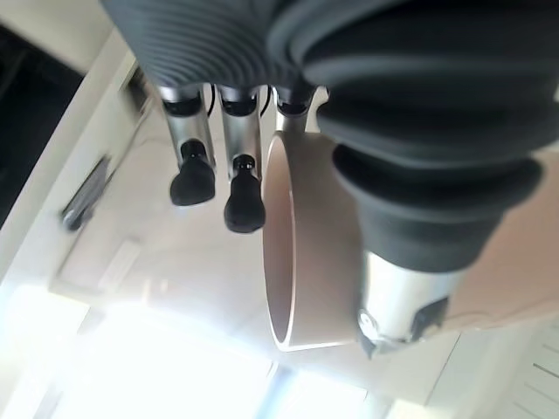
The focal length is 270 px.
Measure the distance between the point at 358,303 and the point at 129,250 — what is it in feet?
3.782

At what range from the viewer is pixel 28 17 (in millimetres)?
466

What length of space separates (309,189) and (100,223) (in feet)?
3.765

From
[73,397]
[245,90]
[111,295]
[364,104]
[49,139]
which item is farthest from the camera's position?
[73,397]

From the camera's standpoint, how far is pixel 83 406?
133.1 cm

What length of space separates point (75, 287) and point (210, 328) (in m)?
0.550

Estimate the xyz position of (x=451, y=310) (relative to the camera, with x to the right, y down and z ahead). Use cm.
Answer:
(6.0, 3.0, 9.7)

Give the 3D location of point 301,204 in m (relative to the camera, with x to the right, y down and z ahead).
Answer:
(0.006, -0.007, 0.093)

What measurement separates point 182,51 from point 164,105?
4.6cm

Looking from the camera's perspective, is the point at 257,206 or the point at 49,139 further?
the point at 49,139

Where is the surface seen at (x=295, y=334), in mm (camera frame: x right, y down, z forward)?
(4, 42, 104)

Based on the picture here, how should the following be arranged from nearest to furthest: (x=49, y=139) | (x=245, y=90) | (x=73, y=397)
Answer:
(x=245, y=90) → (x=49, y=139) → (x=73, y=397)

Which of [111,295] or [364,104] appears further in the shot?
[111,295]

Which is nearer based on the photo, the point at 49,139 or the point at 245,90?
the point at 245,90

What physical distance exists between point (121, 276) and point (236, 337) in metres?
0.562

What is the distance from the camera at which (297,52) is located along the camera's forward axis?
62 millimetres

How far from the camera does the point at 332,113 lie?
65mm

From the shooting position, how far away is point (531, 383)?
147.6cm

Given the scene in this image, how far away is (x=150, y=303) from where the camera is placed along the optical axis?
1132mm

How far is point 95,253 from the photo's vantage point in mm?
1023

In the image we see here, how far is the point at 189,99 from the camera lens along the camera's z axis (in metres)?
0.106

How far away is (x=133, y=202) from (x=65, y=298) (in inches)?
17.25

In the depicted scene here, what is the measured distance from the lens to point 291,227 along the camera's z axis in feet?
0.514
